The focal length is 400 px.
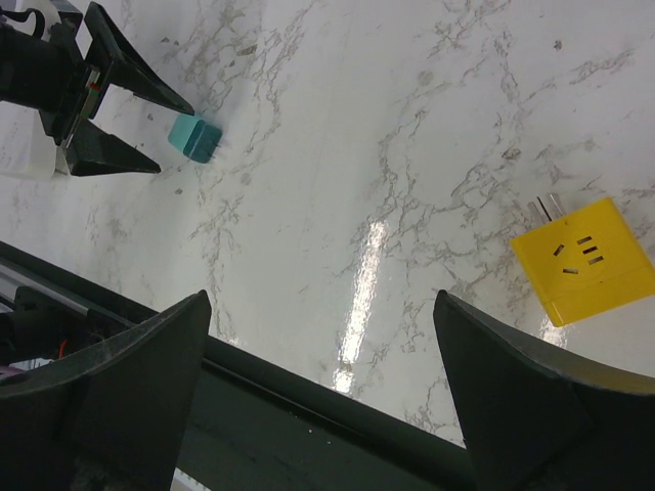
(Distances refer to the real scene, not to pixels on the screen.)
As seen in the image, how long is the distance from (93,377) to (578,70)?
34.1 cm

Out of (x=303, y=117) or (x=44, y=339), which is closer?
(x=303, y=117)

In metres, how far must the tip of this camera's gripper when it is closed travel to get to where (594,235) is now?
0.175

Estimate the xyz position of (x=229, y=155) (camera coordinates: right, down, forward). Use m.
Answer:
(-0.100, -0.094, 0.418)

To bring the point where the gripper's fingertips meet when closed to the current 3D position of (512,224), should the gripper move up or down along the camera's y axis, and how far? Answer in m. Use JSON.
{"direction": "up", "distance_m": 0.037}

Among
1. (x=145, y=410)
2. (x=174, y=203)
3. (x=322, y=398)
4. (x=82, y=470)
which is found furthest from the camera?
(x=174, y=203)

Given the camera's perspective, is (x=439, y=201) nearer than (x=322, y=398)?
Yes

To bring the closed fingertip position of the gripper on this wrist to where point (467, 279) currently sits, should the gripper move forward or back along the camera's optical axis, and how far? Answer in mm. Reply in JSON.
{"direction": "forward", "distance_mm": 162}

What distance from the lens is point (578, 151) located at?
28.1 centimetres

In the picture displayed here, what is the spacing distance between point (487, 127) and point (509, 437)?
271 mm

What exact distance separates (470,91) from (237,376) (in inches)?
13.37

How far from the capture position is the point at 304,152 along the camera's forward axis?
37.9 centimetres

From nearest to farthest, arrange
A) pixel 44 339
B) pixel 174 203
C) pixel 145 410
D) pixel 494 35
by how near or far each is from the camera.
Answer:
pixel 145 410 < pixel 494 35 < pixel 174 203 < pixel 44 339

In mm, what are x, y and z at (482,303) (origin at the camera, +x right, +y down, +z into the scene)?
(120, 44, 306)

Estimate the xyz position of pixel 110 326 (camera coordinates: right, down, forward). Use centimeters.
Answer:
(-26.3, 9.8, 48.5)

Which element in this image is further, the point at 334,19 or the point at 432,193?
the point at 334,19

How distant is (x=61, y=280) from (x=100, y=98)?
0.325 metres

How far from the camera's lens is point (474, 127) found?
0.313 metres

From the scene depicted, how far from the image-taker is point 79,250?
52.3 centimetres

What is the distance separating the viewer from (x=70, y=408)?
69mm

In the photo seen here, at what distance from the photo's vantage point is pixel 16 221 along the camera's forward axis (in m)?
0.589

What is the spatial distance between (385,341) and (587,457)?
27.9 centimetres

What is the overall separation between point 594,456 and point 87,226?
1.898ft

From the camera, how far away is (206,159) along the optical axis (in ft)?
1.399

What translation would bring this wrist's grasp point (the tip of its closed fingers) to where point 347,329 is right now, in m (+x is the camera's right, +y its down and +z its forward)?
(0.021, 0.053, 0.204)

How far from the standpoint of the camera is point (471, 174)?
0.313 meters

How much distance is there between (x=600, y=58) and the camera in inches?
10.93
